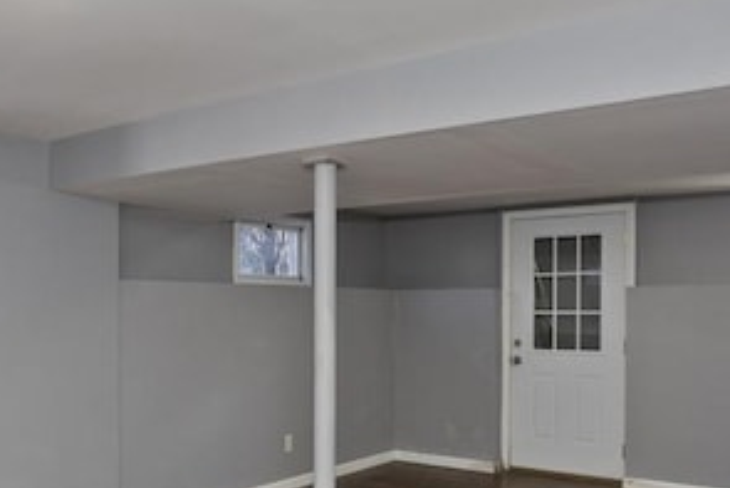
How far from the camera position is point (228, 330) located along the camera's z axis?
5.57 m

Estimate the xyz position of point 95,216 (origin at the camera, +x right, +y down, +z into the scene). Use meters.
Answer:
(-1.56, -0.15, 4.61)

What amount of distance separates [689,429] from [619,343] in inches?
31.5

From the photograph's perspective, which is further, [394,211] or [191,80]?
[394,211]

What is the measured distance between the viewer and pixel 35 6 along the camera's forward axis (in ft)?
8.17

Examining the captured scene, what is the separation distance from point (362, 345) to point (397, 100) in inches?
156

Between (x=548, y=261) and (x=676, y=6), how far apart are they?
4.25m

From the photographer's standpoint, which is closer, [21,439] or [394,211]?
[21,439]

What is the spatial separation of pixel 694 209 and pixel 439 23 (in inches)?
162

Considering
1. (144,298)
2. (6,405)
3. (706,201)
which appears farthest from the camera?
(706,201)

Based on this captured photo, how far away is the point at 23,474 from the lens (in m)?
4.10

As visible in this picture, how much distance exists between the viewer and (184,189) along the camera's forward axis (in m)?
4.44

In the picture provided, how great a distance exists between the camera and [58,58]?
2.99 m

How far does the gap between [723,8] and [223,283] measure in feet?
12.6

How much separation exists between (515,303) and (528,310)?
0.40ft

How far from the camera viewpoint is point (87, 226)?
457 cm

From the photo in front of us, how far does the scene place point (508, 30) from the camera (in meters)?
2.88

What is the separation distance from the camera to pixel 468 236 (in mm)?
7209

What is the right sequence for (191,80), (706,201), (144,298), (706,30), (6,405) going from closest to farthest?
(706,30)
(191,80)
(6,405)
(144,298)
(706,201)

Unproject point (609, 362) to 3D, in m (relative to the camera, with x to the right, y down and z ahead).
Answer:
(1.86, 0.93, 6.39)

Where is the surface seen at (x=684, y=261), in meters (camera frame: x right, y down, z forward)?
(2.32, 0.15, 6.24)

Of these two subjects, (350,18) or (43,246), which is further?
(43,246)

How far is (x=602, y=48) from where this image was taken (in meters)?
2.78
